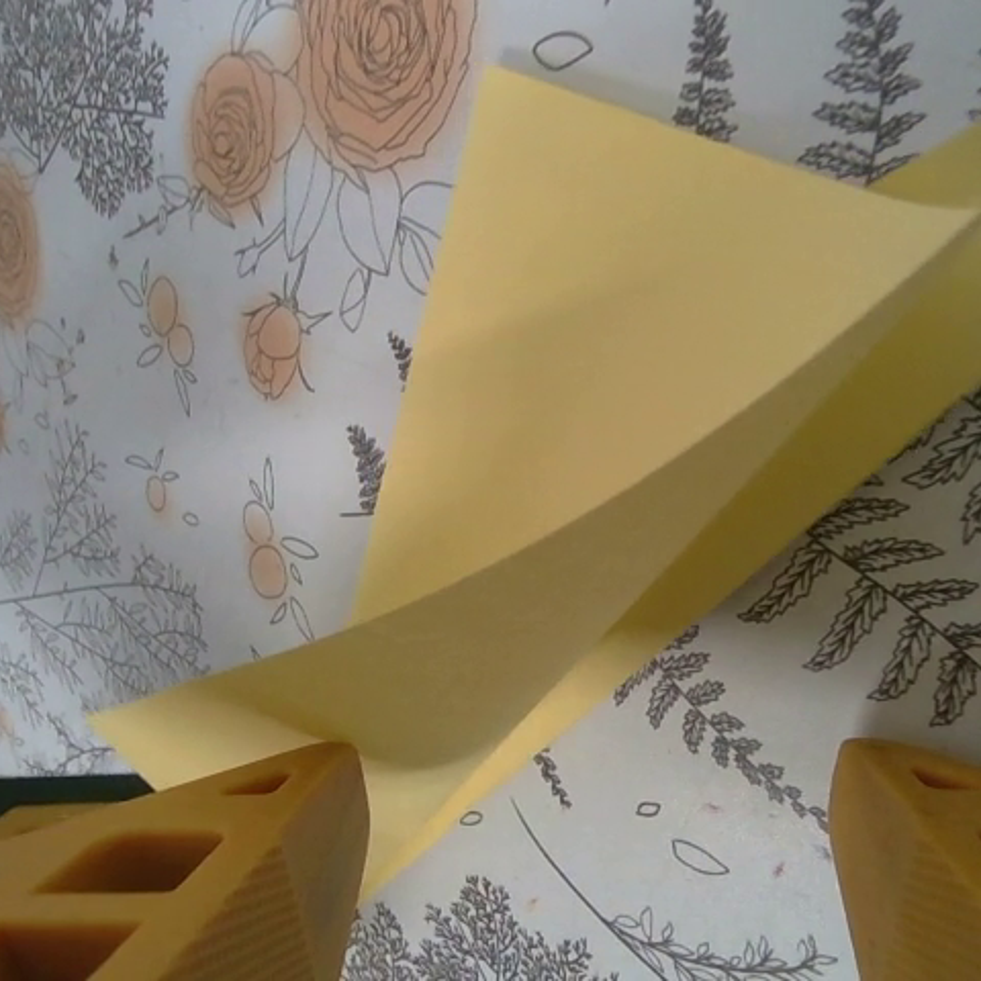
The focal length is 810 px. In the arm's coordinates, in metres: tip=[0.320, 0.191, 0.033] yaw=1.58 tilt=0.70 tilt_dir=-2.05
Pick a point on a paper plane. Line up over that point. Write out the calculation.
Paper plane: at (695, 409)
Spot straight below the gripper: (684, 723)
Error right in the image ≈ 0.003 m
Error up in the image ≈ 0.042 m
Image right, in the arm's axes = (cos(yaw), sin(yaw)) = (cos(1.58), sin(1.58)) = (-0.009, 1.000)
Image up, in the arm's axes = (-sin(yaw), cos(yaw)) = (-1.000, -0.009)
Move = error right × image right + error up × image up = 0.003 × (-0.009, 1.000) + 0.042 × (-1.000, -0.009) = (-0.042, 0.003) m
Target = tip + move = (0.320, 0.191) + (-0.042, 0.003) = (0.278, 0.194) m
Length of the move = √((-0.042)² + 0.003²) = 0.042 m
Already lined up (within 0.02 m)? 0.042 ≥ 0.02, so no
